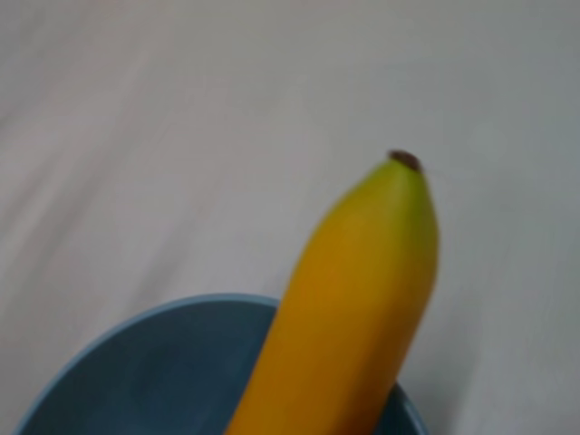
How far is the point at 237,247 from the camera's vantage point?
300 millimetres

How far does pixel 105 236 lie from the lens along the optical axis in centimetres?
33.1

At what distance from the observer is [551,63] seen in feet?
0.974

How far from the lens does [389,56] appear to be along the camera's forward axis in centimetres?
33.4

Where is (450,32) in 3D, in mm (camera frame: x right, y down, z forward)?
(92, -111, 329)

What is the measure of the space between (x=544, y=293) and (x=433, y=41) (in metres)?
0.166

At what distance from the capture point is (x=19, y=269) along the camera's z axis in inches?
13.34

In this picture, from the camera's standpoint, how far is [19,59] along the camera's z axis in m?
0.450

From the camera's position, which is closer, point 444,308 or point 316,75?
point 444,308

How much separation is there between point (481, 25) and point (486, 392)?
8.26 inches

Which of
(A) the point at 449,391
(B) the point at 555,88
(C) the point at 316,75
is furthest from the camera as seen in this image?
(C) the point at 316,75

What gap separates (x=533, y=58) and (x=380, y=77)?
0.274ft

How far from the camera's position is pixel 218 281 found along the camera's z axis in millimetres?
294

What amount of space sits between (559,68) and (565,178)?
0.225 feet

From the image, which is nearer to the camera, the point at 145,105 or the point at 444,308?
the point at 444,308

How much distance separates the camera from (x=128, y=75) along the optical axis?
0.399 m

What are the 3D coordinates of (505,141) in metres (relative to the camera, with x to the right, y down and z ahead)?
(0.107, -0.039, 0.283)
